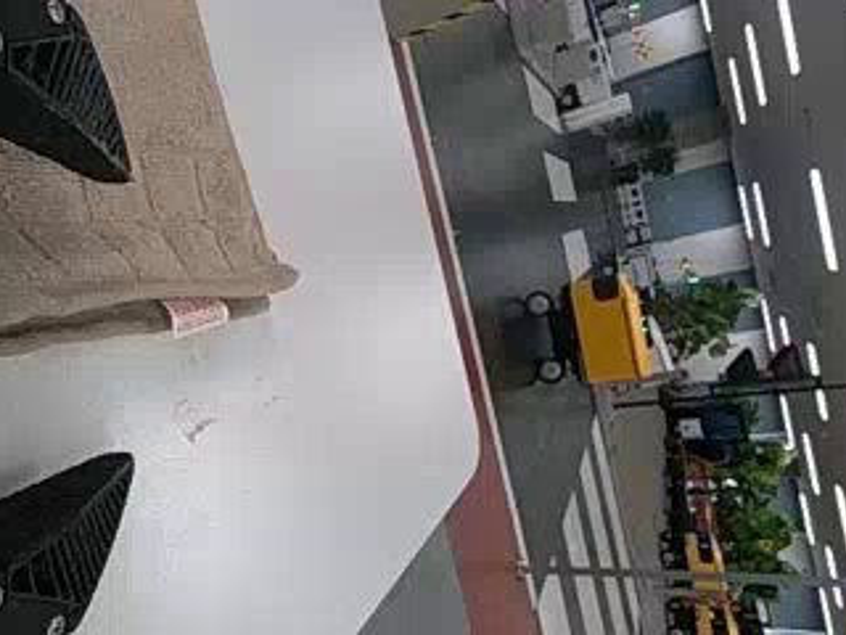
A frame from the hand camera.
Because of the yellow vehicle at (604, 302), which side of the frame is the risky lane, right or left?
Right.
If you read the photo like a line of English text, does the yellow vehicle come after or before the middle?
After.
To tow the tan towel at (33, 257) closer to the centre of the photo, which side of it should the rope be tied to, left or right?
Right.
